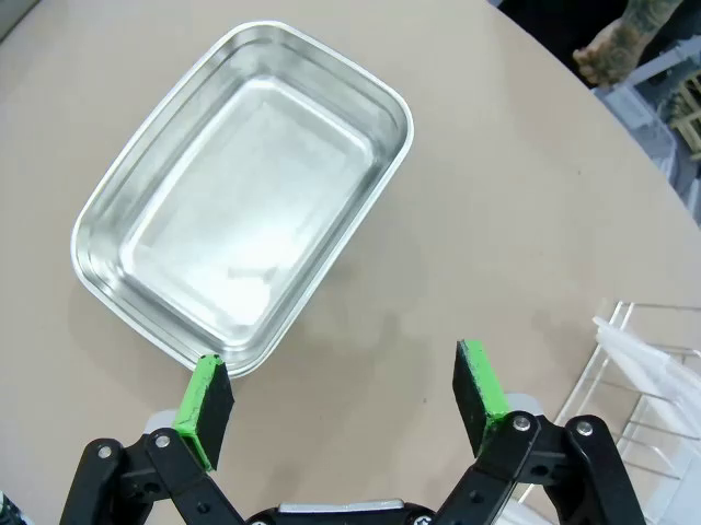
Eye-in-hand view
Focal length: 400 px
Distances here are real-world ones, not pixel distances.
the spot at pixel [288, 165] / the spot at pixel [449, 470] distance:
24cm
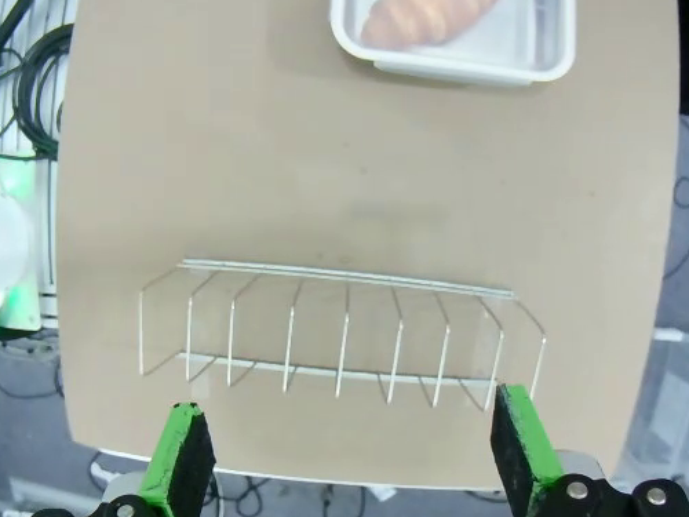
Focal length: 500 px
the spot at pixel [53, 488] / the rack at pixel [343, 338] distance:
166cm
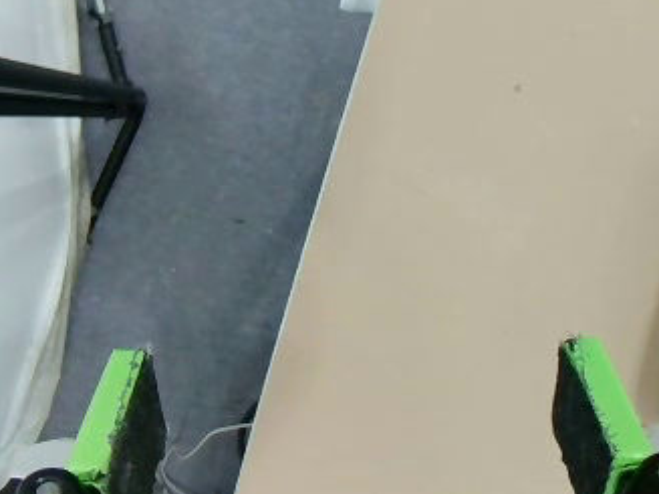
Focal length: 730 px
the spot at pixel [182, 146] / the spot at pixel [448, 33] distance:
92cm
